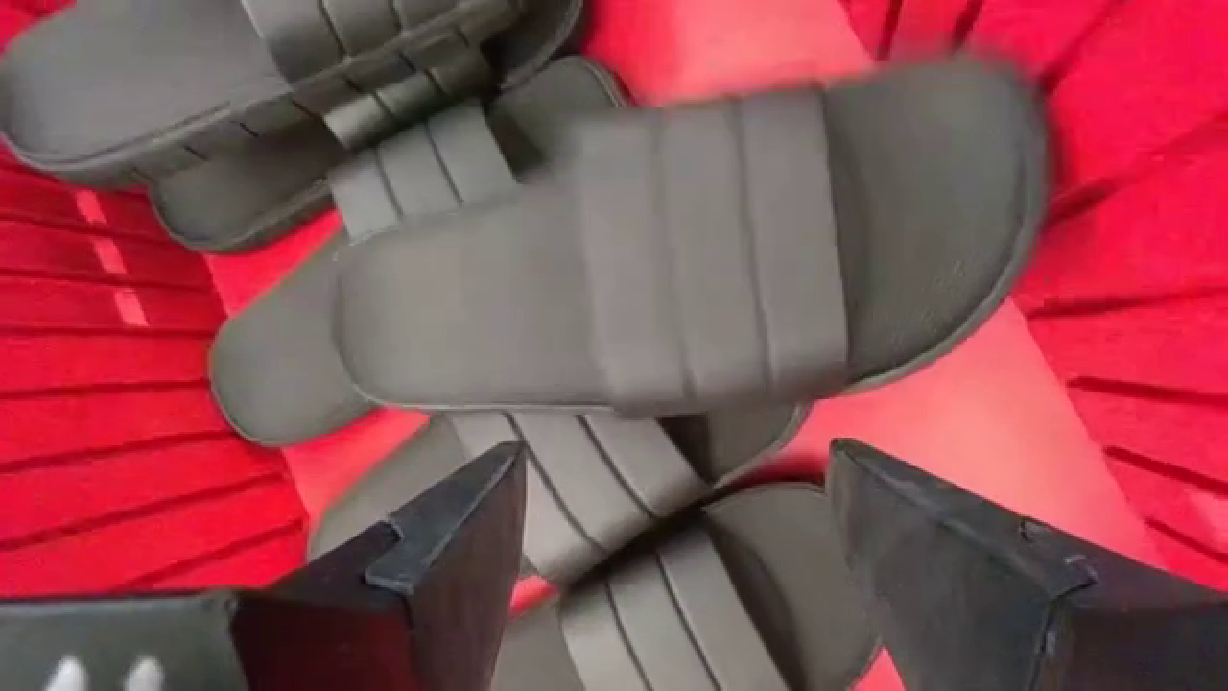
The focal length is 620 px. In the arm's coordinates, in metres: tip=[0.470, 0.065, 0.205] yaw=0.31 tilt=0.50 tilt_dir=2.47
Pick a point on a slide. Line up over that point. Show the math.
Slide: at (670, 250)
Where the gripper would land: (757, 419)
Error right in the image ≈ -0.015 m
Error up in the image ≈ 0.053 m
Image right, in the arm's axes = (cos(yaw), sin(yaw)) = (cos(0.31), sin(0.31)) = (0.952, 0.305)
Image up, in the arm's axes = (-sin(yaw), cos(yaw)) = (-0.305, 0.952)
Move = error right × image right + error up × image up = -0.015 × (0.952, 0.305) + 0.053 × (-0.305, 0.952) = (-0.030, 0.046) m
Target = tip + move = (0.470, 0.065) + (-0.030, 0.046) = (0.440, 0.111) m
Distance to move = √((-0.030)² + 0.046²) = 0.055 m
Lined up before moving (within 0.02 m)? 0.055 ≥ 0.02, so no
